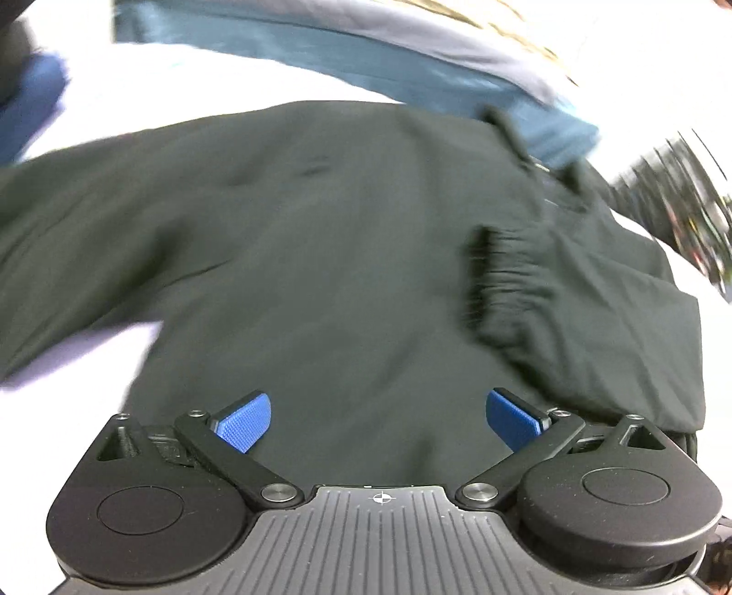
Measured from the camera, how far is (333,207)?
0.217m

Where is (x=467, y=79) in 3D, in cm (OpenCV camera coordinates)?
(18.5, -47.3, 56.5)

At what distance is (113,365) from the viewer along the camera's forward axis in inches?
5.67

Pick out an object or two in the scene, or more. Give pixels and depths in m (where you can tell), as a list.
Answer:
- black zip jacket [320,238]: 0.208 m
- dark wire rack [676,192]

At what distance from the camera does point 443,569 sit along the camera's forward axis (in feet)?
0.138

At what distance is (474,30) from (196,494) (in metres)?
0.797

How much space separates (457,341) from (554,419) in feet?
0.430

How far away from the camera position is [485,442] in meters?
0.208

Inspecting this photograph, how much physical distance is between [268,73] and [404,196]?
0.235 m

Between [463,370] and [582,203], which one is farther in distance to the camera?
[582,203]

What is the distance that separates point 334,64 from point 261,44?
0.217 m

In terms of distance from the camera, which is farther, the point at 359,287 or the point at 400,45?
the point at 400,45

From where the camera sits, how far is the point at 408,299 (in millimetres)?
221

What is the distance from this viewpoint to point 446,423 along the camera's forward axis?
0.201 m

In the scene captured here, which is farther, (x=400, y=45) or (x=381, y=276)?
(x=400, y=45)

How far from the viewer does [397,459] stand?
181 millimetres

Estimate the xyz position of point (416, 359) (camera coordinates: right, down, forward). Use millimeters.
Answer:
(24, 29, 207)

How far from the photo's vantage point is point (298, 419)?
165 millimetres
